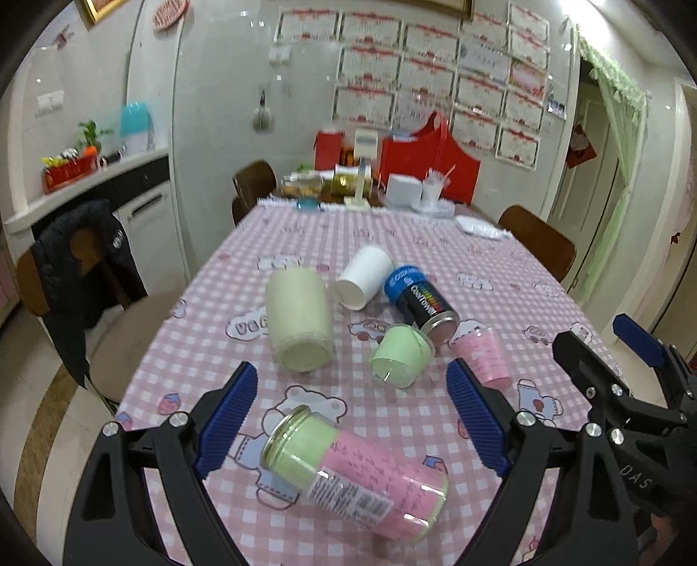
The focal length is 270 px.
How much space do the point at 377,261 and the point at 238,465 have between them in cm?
31.7

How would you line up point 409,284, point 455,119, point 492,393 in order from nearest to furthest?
point 492,393, point 409,284, point 455,119

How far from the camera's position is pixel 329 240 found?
1.868 ft

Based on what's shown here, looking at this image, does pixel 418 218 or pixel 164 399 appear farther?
pixel 418 218

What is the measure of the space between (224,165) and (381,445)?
1.344m

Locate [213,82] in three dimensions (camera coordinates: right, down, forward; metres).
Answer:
(-0.647, -0.989, 0.851)

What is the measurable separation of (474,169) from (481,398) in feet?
3.734

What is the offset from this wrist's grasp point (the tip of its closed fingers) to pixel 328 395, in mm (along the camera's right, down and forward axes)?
(-23, 76, 140)

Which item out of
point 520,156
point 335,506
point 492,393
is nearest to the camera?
point 492,393

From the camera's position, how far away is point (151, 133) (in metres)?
0.910

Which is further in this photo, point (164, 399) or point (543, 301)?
point (543, 301)

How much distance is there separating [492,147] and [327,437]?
4.634ft

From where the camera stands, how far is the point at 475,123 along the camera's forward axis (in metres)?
1.001

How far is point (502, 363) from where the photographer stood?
26.1 centimetres

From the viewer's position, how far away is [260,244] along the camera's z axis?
1.707ft

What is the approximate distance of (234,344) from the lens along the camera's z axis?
0.308 meters

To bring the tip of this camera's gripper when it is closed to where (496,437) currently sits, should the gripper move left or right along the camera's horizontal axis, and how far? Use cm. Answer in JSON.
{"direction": "right", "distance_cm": 4.7}

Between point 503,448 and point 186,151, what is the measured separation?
1.526m

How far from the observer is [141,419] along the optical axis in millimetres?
194

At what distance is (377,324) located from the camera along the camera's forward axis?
37.3 centimetres

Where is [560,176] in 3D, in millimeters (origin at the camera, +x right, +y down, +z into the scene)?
(1225, -669, 1104)

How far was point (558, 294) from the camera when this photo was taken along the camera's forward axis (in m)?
0.514

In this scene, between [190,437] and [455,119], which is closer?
[190,437]

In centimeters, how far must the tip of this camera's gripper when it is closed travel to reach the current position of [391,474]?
9.5

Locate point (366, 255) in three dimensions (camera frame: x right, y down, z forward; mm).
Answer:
(23, -53, 398)

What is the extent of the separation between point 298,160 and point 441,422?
3.944 ft

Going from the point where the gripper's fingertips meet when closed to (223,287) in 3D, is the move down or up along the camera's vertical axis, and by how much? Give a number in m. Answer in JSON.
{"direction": "up", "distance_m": 0.041}
